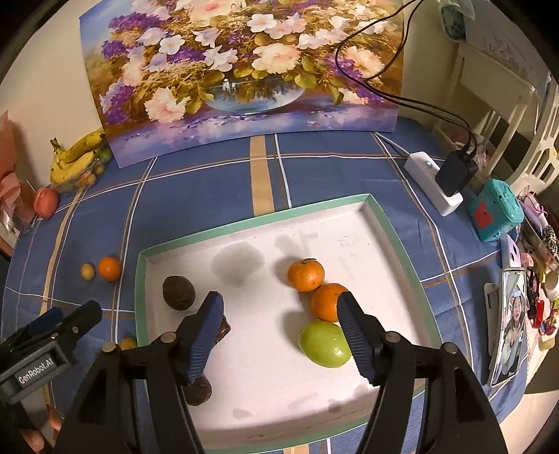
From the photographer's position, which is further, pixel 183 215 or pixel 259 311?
pixel 183 215

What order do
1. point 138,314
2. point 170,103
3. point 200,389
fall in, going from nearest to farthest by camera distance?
point 200,389
point 138,314
point 170,103

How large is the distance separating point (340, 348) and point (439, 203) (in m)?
0.27

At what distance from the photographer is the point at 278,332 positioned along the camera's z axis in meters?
0.20

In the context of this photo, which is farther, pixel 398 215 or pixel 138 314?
pixel 398 215

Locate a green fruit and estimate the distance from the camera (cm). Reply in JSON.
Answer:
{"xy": [325, 343], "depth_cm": 15.8}

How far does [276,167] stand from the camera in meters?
0.30

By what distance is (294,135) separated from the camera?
1.164ft

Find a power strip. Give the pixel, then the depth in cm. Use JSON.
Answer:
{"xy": [433, 184], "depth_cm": 26.2}

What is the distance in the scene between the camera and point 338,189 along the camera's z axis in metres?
0.28

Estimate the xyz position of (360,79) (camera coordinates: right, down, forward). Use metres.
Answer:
(0.145, -0.284, 0.280)

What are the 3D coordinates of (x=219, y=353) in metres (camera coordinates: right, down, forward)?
(-0.059, 0.114, 0.188)

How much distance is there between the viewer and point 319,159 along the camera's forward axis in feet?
1.04

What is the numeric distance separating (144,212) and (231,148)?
18.1 cm

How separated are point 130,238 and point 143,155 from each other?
7.65 inches

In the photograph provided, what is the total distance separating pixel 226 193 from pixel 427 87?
53.7 centimetres

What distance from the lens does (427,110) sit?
37.7cm

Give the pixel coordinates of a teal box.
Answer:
[496,209]

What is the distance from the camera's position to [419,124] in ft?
1.32

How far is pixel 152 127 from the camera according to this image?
0.31m

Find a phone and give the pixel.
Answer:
(508, 321)
